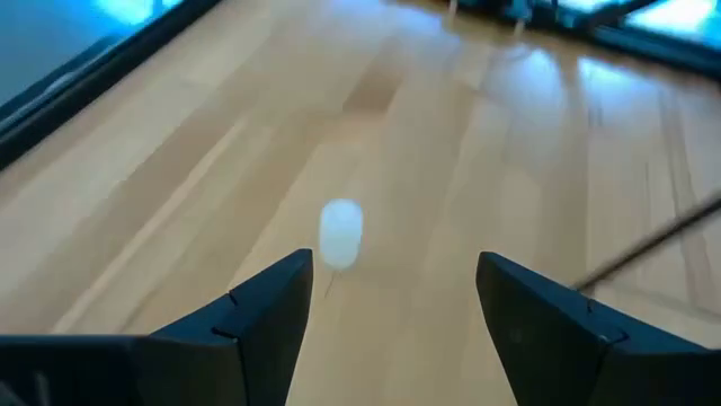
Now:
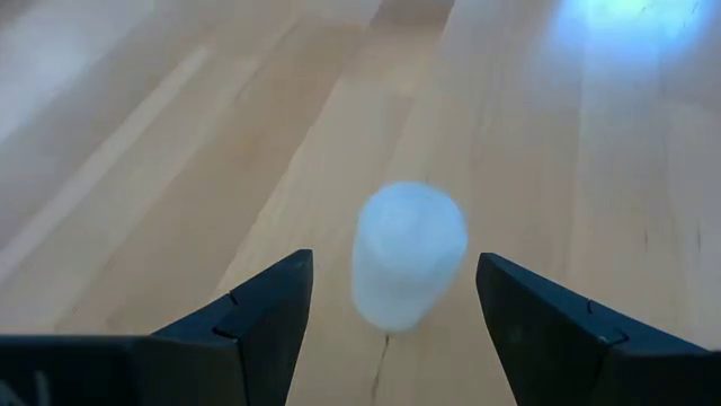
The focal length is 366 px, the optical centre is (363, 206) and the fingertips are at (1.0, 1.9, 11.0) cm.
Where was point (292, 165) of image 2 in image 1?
[290, 193]
